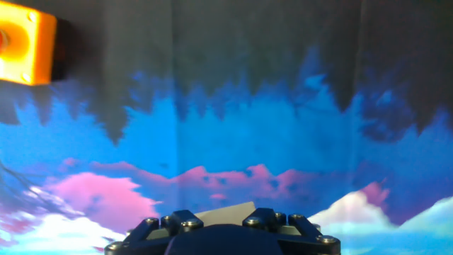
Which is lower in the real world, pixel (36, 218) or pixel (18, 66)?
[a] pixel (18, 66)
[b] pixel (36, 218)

b

